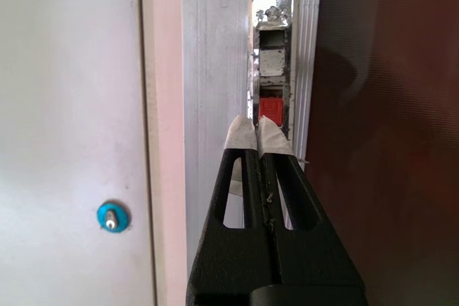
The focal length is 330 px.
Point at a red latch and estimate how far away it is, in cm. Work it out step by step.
Location: (271, 110)
Opposite edges: (258, 111), (283, 111)
Size in the image = 283 - 258 = 25 px
Actual size ~ 1.2 cm
Depth = focal length * actual size / size in the image = 330 * 1.2 / 25 = 15.8 cm
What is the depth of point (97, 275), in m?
0.332
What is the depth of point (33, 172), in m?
0.309
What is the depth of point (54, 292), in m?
0.346
